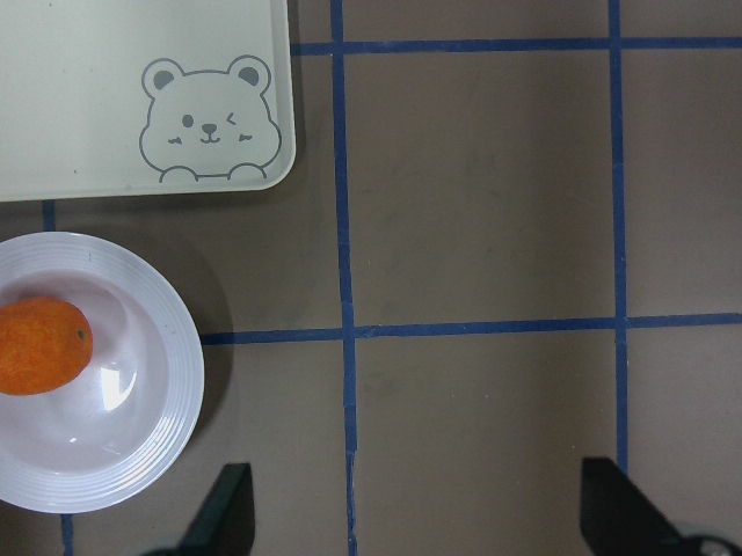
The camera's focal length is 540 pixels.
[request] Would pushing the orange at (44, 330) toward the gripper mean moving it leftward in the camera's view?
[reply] no
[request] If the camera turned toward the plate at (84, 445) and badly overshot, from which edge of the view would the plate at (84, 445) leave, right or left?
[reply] right
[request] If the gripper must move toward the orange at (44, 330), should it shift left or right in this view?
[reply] left
